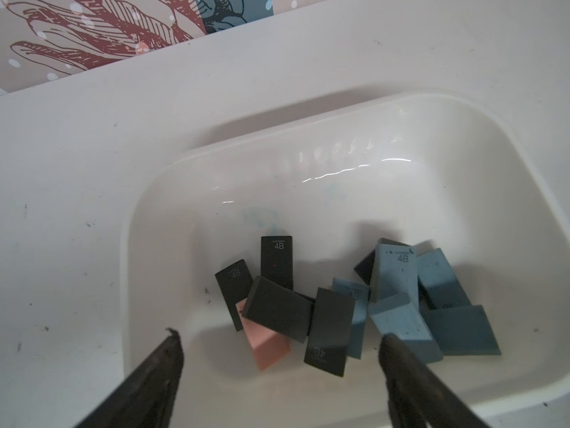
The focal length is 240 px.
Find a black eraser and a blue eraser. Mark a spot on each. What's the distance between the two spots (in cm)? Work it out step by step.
Black eraser: pixel (334, 306), depth: about 15.6 cm
Blue eraser: pixel (439, 281), depth: about 17.2 cm
Offset across the image: about 7.9 cm
Depth offset = 17.2 - 15.6 = 1.6 cm
Distance = sqrt(offset across the image^2 + depth offset^2) = sqrt(7.9^2 + 1.6^2) = 8.1 cm
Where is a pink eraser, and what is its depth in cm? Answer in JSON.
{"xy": [270, 345], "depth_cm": 16.6}
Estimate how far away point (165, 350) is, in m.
0.084
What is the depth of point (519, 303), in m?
0.148
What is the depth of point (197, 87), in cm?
25.9
